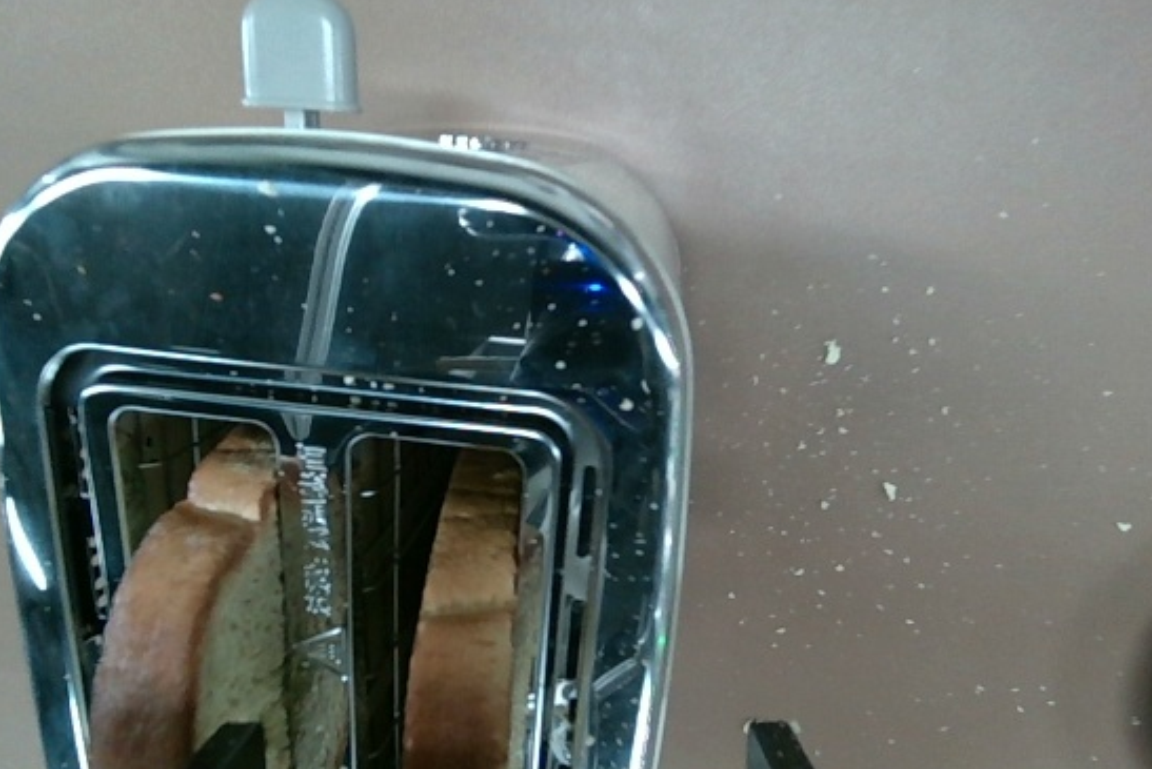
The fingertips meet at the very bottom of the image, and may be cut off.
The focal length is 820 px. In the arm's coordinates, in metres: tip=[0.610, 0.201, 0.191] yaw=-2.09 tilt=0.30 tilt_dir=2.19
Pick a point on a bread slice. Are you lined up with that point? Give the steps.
Bread slice: pixel (472, 643)
Where the gripper would land: (509, 739)
Error right in the image ≈ -0.004 m
Error up in the image ≈ 0.028 m
Image right, in the arm's axes = (cos(yaw), sin(yaw)) = (cos(-2.09), sin(-2.09)) = (-0.496, -0.868)
Image up, in the arm's axes = (-sin(yaw), cos(yaw)) = (0.868, -0.496)
Move = error right * image right + error up * image up = -0.004 * (-0.496, -0.868) + 0.028 * (0.868, -0.496) = (0.026, -0.010) m
Target = tip + move = (0.610, 0.201) + (0.026, -0.010) = (0.636, 0.191) m
Distance to move = sqrt(0.026^2 + (-0.010)^2) = 0.028 m
Lined up (within 0.02 m)? 0.028 >= 0.02, so no
